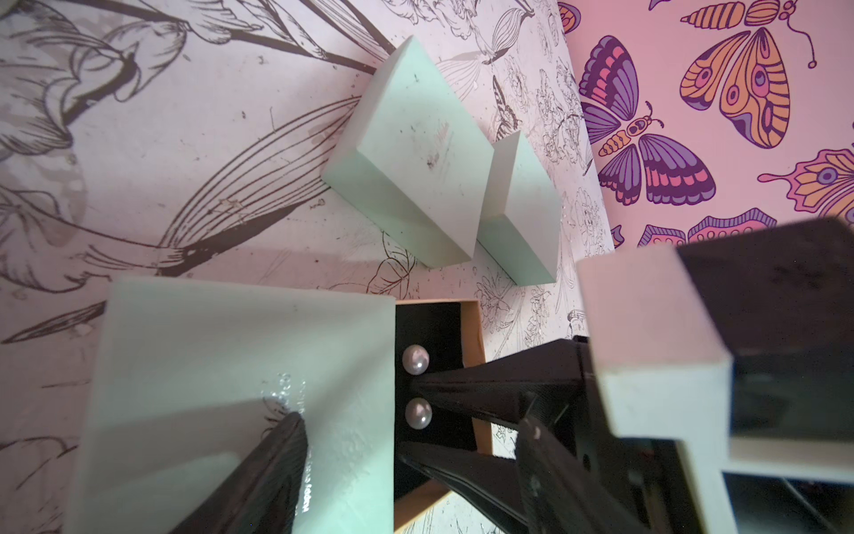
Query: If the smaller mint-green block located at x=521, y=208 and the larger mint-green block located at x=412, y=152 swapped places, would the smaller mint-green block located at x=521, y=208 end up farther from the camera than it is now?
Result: no
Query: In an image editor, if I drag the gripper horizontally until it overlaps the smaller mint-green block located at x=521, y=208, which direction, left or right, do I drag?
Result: right
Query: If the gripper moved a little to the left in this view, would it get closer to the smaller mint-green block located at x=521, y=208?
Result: no
